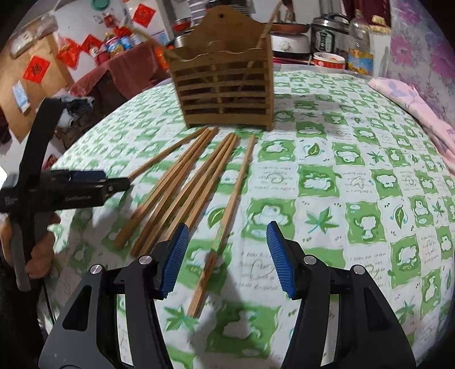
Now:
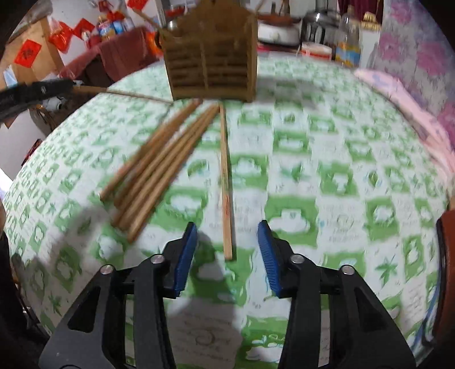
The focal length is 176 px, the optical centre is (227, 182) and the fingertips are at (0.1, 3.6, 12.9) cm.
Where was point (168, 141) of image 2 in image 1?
[184, 182]
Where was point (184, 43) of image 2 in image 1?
[194, 64]
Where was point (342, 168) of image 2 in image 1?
[369, 210]
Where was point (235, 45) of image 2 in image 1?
[250, 67]
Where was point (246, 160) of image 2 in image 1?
[271, 209]
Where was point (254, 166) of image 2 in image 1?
[280, 215]
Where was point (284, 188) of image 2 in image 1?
[311, 241]
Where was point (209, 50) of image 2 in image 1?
[221, 72]
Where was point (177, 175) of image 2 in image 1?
[197, 226]
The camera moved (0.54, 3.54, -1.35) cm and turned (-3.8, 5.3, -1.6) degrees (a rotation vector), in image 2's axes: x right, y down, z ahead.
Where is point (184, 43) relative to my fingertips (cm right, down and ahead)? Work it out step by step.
Match in image 1: (194, 64)
Lens distortion: too large to triangulate
Depth by eye ≈ 19.7 cm
Right of the camera ≈ -6.5 cm
Down from the camera ≈ -21.1 cm
From the fingertips = (right, down, depth) - fingertips = (-6.5, -21.1, 19.7) - (0.1, 3.6, 12.9) = (-6.6, -24.7, 6.8) cm
Between the fingers? no
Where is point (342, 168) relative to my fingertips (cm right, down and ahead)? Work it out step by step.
Match in image 1: (369, 210)
Lens distortion: too large to triangulate
Depth by eye ≈ 15.5 cm
Right of the camera ≈ 12.0 cm
Down from the camera ≈ -1.4 cm
From the fingertips = (right, down, depth) - fingertips = (12.0, -1.4, 15.5) - (0.1, 3.6, 12.9) = (11.9, -5.0, 2.6) cm
Between the fingers? no
